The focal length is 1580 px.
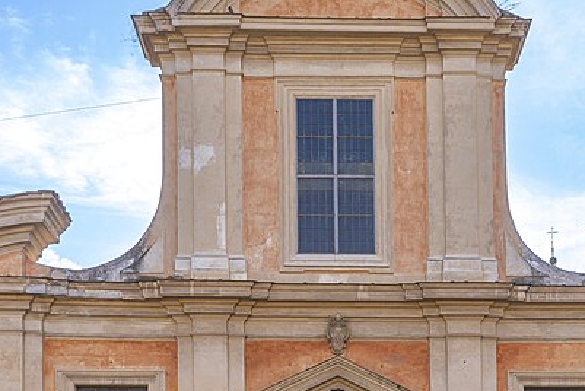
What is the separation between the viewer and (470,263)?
24.4m

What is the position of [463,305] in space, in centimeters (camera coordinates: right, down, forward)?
(263, 169, 2420)

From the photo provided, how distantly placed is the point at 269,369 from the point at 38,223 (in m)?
4.20

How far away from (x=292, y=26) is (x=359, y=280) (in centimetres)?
411

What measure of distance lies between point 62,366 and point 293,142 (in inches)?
198

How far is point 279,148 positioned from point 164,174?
1.89 m

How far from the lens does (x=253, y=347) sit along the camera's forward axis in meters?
24.6

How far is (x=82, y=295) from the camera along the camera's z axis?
24.6m

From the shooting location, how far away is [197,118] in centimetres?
2494

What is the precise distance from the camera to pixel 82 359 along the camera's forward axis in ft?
80.8

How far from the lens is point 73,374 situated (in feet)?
80.5

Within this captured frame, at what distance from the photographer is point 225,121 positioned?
983 inches

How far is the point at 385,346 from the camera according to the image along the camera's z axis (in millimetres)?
24604

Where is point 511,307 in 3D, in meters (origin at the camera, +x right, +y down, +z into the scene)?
(3.42, 1.74, 24.53)

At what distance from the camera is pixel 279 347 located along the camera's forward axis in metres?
24.6

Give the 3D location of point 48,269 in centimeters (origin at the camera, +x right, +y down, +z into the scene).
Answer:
(-379, 115, 2492)

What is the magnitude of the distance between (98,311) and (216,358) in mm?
2006

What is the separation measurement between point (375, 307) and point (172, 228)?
3449 mm
